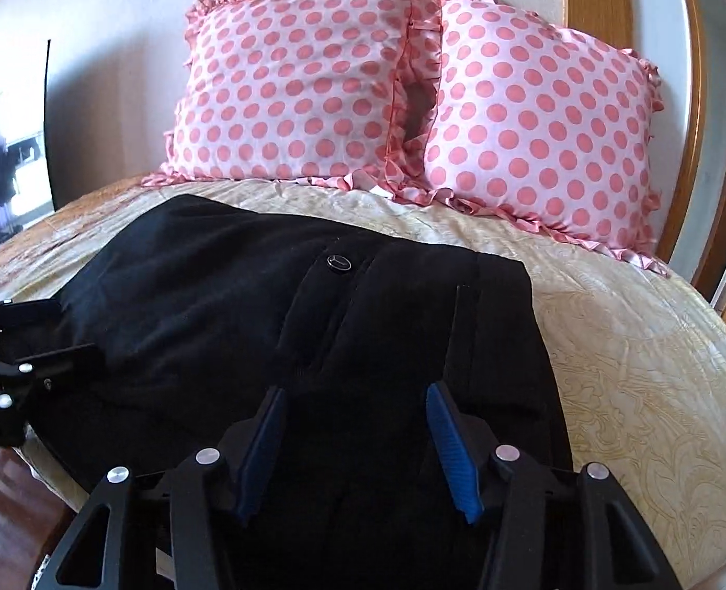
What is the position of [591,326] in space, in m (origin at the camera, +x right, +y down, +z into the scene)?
(0.189, 0.023, 0.218)

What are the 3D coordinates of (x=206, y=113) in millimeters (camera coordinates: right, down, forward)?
(-270, -323, 454)

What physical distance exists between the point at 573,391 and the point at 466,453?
0.129 m

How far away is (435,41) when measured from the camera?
1.328 feet

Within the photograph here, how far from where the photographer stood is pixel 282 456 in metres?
0.102

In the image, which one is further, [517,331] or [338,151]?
[338,151]

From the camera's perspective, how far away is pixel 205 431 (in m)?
0.107

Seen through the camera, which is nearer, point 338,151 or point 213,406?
point 213,406

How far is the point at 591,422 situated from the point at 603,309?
156 mm

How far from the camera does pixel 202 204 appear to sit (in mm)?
257

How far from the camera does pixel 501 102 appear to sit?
363 millimetres

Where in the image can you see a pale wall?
[97, 25]

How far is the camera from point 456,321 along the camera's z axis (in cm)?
15.2

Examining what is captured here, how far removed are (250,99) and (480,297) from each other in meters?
0.493

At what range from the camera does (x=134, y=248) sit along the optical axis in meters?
0.203

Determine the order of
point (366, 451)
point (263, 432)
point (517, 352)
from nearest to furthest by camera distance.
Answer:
1. point (263, 432)
2. point (366, 451)
3. point (517, 352)

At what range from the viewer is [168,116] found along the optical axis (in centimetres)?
58.8

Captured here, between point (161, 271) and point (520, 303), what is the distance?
21.8 centimetres
